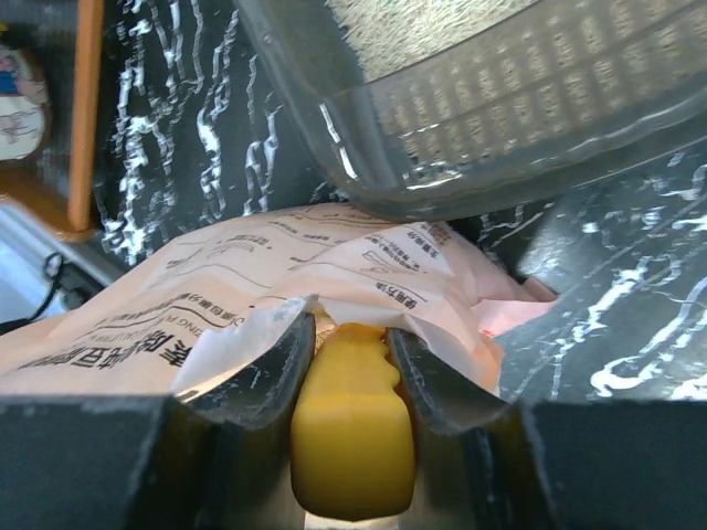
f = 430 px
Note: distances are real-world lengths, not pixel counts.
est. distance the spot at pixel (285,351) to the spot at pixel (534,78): 14 centimeters
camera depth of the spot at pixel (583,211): 25 centimeters
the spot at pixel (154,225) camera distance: 42 centimeters
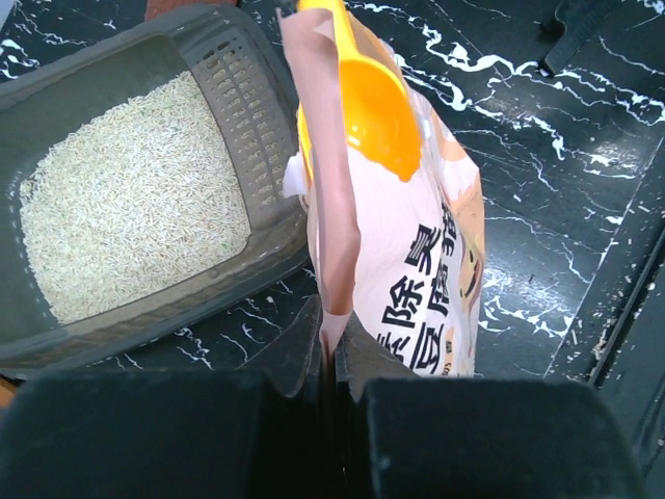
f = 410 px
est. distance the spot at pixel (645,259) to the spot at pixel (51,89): 56 centimeters
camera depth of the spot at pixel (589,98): 38 centimeters
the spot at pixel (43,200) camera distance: 43 centimeters
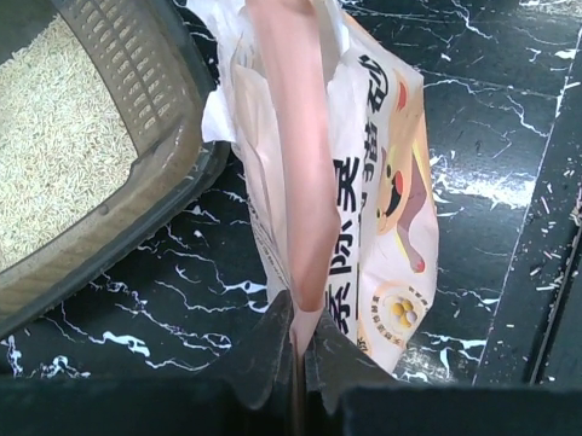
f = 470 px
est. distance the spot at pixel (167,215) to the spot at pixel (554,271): 30 centimeters
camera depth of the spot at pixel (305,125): 9 centimeters
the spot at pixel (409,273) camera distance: 24 centimeters
